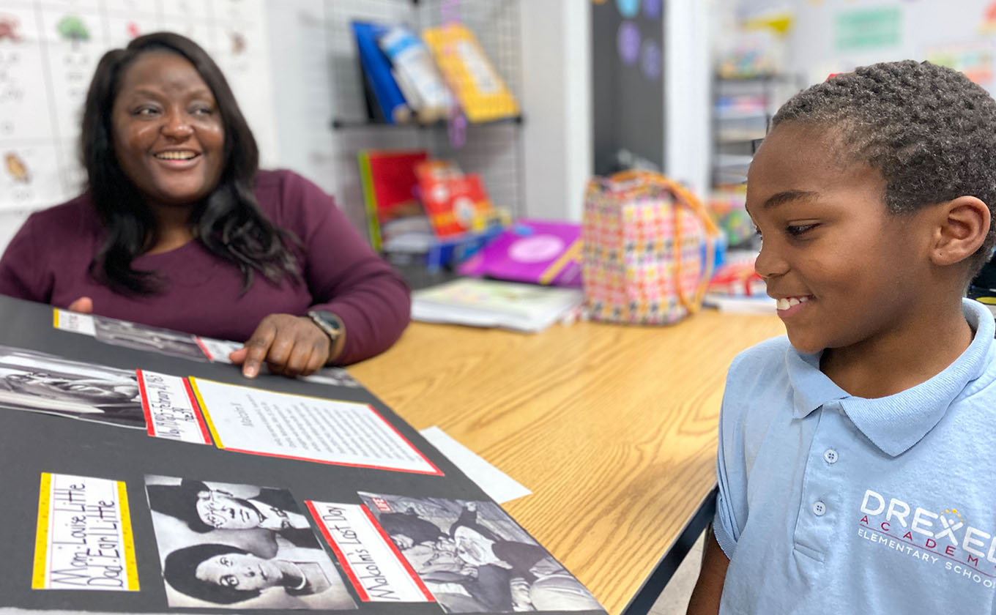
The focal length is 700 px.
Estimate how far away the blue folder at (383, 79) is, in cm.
207.8
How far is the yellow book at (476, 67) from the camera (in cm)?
216.6
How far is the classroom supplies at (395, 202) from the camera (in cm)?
224.4
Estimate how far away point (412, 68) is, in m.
2.07
